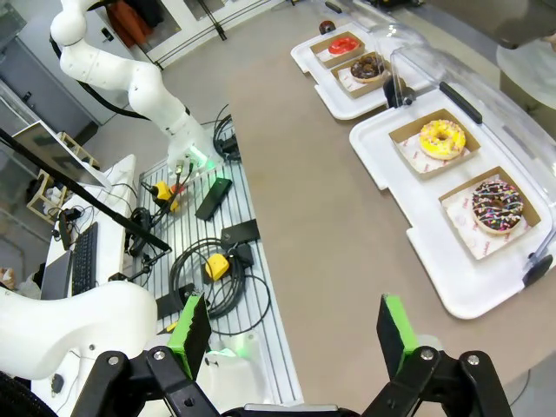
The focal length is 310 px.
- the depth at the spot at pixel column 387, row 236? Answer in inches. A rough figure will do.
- approx. 21 in
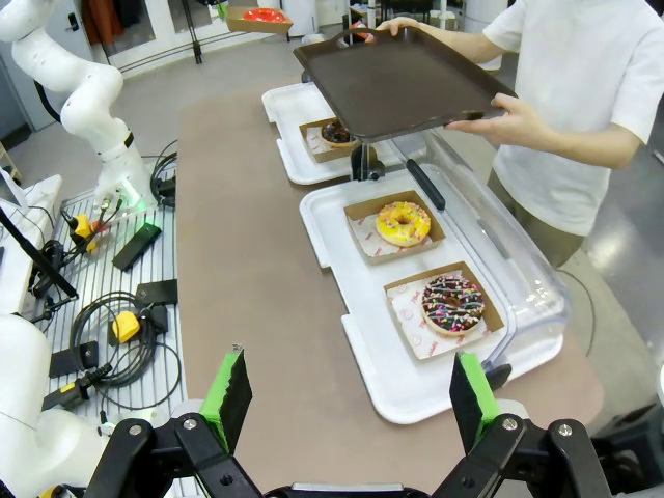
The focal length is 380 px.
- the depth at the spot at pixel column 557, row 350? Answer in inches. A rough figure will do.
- approx. 19 in
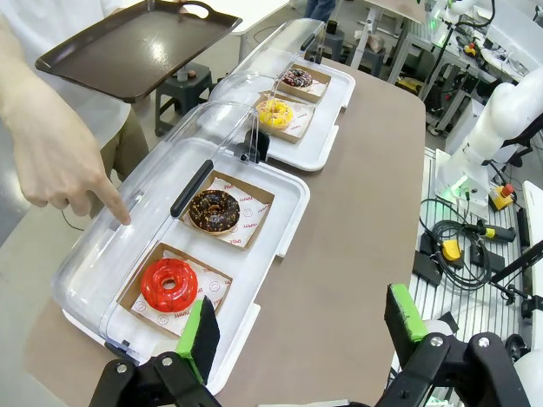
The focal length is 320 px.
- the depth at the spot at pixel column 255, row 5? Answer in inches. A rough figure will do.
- approx. 51 in
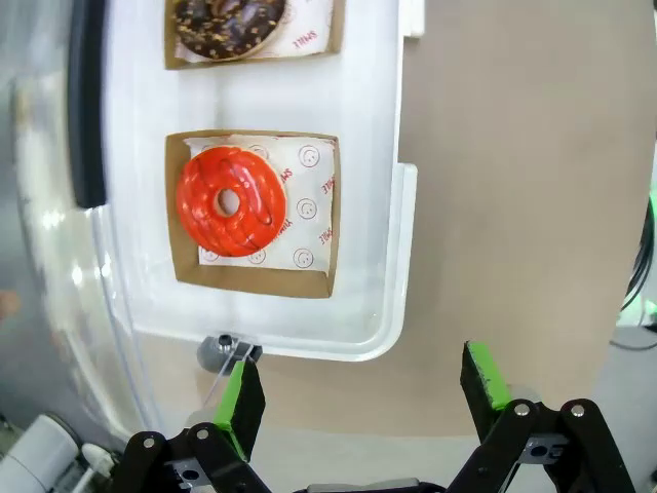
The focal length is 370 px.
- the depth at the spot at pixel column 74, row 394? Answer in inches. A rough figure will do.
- approx. 70 in
